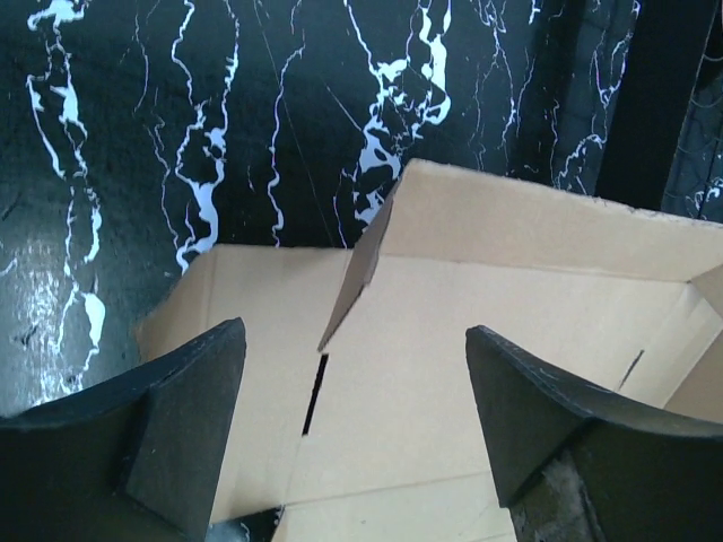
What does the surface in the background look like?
Shiny black with white, marble-like veins
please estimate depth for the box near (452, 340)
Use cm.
26.0
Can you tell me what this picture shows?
Two dark gripper fingers reach in over an open, empty-looking cardboard box on a black surface with white veins.
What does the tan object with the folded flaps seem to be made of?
It seems to be made of cardboard.
